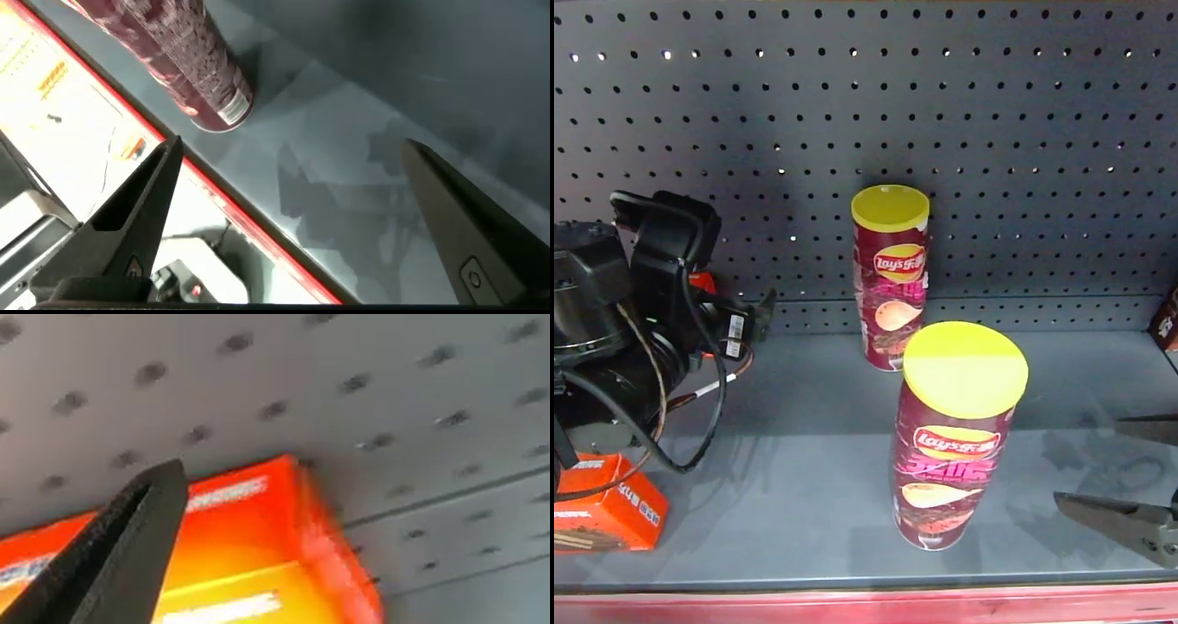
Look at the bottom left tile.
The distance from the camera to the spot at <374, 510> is 21.8 cm.
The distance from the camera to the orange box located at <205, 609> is 18.3 cm.
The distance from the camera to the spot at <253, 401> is 18.3 cm.
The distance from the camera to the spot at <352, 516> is 21.9 cm.
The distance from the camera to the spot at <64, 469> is 20.1 cm.
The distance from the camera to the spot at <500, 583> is 24.2 cm.
